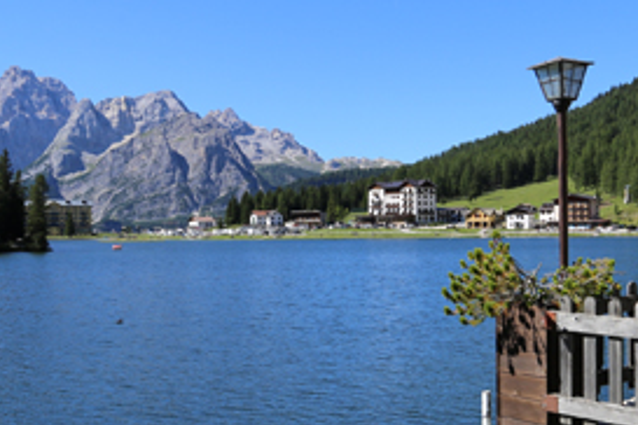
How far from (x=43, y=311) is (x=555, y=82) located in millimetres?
54284

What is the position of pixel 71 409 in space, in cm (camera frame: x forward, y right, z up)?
(2825, -808, -652)

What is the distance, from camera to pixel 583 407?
348 inches

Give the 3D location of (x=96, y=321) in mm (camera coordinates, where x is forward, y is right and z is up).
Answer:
(55952, -14340, -7128)

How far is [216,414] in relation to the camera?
87.8ft

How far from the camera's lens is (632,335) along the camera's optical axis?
8282 millimetres

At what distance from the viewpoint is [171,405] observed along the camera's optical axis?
28488 mm

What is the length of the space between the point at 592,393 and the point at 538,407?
2.17 ft

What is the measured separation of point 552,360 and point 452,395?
19.7m

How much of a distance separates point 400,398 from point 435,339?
14876 millimetres

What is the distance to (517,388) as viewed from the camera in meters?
9.50

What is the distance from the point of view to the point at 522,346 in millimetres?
9484

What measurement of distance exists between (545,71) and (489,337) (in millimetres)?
30442

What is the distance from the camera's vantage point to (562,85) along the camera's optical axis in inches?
522

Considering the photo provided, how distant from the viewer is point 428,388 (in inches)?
1167

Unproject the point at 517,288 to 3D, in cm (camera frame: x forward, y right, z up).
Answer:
(944, 229, -88)

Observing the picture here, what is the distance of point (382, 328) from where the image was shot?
48.7 metres
